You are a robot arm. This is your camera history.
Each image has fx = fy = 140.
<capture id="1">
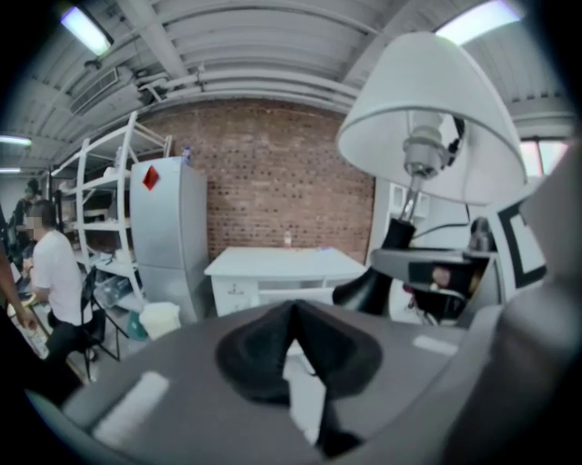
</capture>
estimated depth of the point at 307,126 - 1.39 m
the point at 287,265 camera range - 1.04 m
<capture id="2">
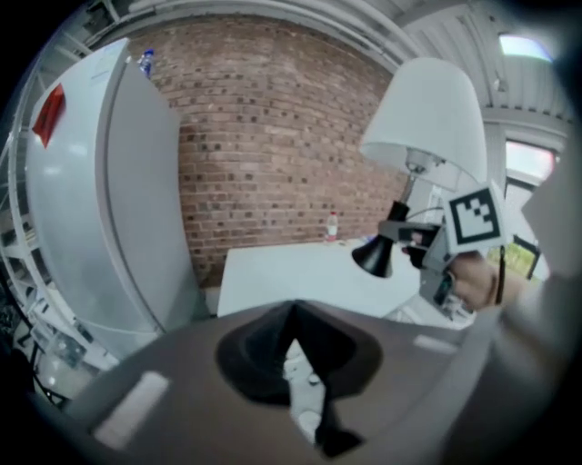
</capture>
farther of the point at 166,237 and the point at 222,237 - the point at 222,237
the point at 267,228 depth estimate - 0.91 m
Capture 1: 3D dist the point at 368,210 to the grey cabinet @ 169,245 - 2.19 m
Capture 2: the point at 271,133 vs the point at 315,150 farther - the point at 315,150
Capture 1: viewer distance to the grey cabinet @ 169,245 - 0.83 m
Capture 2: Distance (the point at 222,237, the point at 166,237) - 0.36 m
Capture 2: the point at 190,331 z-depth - 0.05 m
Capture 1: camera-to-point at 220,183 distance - 1.35 m
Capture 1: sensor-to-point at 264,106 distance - 1.26 m
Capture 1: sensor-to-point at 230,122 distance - 1.24 m
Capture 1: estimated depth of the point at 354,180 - 1.60 m
